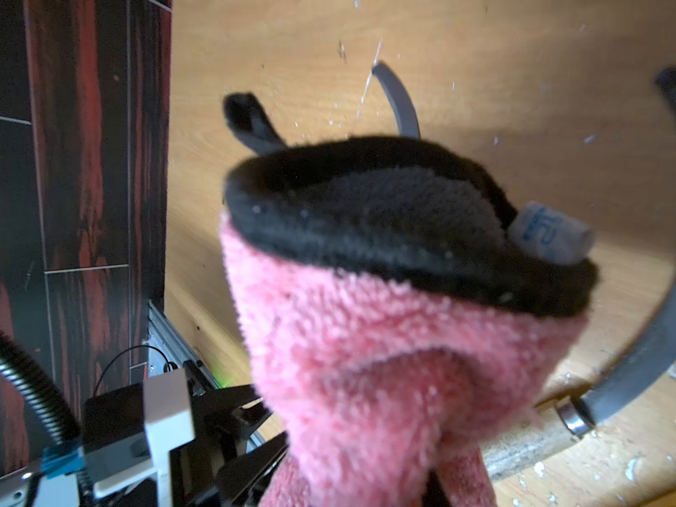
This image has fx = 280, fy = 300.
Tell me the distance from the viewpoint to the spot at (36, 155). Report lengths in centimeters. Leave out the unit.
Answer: 50.2
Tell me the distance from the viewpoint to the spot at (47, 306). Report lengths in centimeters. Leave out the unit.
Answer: 56.8
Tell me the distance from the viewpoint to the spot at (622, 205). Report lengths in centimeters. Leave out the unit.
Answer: 12.7
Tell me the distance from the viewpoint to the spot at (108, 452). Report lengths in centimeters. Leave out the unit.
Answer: 15.0
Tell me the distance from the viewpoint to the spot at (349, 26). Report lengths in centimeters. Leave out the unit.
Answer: 24.0
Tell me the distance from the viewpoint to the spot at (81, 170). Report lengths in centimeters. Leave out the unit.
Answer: 54.3
